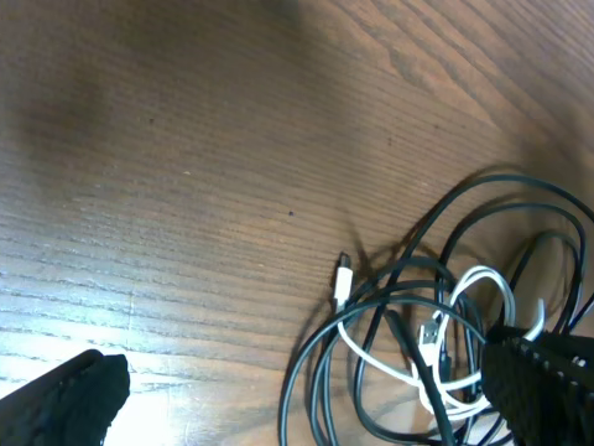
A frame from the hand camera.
how far the spot at pixel 177,133 from the spot at pixel 222,89
Answer in m. No need to be exact. Tell me briefly. Answer: Approximately 0.03 m.
Looking at this photo, what's the depth of the spot at pixel 349,305, in m? No need to be exact. Tell me briefly. Answer: The depth is 0.23 m.
Need depth of the spot at pixel 222,89 from the camera. Answer in m. No need to be exact. Tell me briefly. Answer: The depth is 0.18 m.
